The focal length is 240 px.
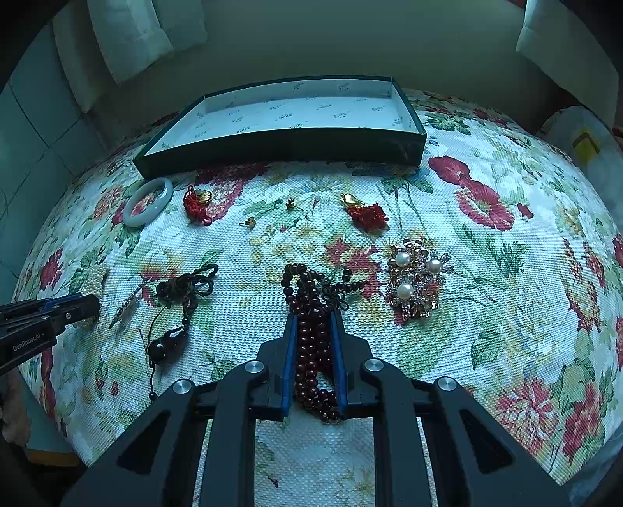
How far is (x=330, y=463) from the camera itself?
0.088m

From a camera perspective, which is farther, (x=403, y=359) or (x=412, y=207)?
(x=412, y=207)

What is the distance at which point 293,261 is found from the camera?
15.6 cm

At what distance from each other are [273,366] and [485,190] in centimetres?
23.0

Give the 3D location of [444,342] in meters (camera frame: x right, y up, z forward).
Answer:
(0.074, -0.046, 0.116)

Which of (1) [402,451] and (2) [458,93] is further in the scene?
(2) [458,93]

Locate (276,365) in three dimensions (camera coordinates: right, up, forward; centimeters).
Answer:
(-1.3, -3.7, 7.8)

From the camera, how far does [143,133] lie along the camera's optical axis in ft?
1.415

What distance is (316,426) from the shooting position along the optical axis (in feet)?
0.329

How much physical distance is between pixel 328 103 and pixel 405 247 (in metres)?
0.272

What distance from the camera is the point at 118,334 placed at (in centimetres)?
13.5

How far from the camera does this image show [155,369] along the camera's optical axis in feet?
0.394

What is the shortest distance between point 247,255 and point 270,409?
0.117m

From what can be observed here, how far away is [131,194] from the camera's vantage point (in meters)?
0.237

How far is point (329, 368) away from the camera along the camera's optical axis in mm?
112

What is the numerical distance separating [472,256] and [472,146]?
0.178m

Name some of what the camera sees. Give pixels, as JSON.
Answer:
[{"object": "pale jade bangle", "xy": [131, 218]}, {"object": "dark cord pendant", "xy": [171, 343]}, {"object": "pearl strand", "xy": [95, 281]}]

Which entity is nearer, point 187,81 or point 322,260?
point 322,260
